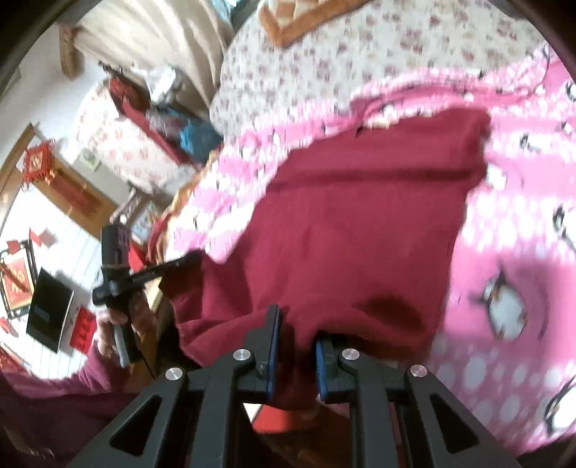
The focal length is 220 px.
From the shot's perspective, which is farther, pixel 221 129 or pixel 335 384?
pixel 221 129

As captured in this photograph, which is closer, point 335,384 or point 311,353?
point 335,384

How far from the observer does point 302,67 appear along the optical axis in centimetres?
46.9

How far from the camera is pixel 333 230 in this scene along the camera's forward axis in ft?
0.81

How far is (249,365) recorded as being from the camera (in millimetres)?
76

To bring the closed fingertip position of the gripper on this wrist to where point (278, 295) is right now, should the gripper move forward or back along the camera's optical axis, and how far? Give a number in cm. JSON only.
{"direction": "forward", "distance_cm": 13.3}

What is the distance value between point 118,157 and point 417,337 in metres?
1.95

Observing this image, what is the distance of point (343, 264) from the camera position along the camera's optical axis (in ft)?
0.68

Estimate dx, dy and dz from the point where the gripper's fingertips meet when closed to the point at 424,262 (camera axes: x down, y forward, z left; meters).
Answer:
(-0.030, 0.027, -0.107)

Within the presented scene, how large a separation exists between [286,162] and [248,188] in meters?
0.23

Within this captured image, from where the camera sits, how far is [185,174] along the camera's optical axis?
1.43m

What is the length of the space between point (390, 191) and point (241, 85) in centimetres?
77.5

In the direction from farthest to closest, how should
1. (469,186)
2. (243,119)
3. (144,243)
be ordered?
(144,243)
(243,119)
(469,186)

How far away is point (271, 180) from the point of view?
42.5cm

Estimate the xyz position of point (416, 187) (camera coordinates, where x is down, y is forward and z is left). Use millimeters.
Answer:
(-70, 194, -130)

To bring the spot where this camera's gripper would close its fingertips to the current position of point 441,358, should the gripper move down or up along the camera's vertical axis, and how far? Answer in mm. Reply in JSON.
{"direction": "down", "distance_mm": 39}

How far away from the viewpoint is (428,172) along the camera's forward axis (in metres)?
0.18

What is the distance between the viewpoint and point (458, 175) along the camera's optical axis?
159 mm

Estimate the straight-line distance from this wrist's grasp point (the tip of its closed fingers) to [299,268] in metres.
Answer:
0.13

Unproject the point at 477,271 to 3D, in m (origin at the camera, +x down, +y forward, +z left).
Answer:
(0.013, 0.125, -0.144)

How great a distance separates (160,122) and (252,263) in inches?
44.30

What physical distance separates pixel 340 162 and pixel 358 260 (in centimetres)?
17.4

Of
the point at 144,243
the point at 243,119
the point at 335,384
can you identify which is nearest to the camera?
the point at 335,384

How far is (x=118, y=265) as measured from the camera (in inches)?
9.24

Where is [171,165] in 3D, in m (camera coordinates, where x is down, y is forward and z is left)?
(-0.656, 1.364, 0.868)

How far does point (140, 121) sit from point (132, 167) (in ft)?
1.77
